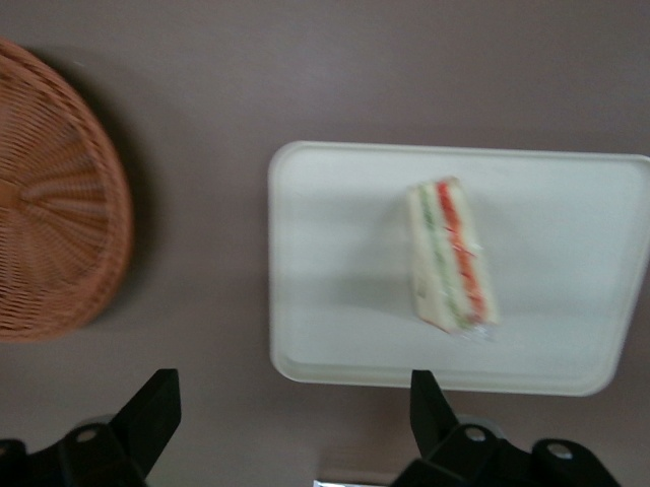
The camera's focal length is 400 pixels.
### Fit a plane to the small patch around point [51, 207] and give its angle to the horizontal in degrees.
1°

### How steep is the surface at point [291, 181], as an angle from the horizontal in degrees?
1°

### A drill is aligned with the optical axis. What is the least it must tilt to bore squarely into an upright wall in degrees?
74°

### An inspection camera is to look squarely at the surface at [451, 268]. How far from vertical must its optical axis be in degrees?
46°

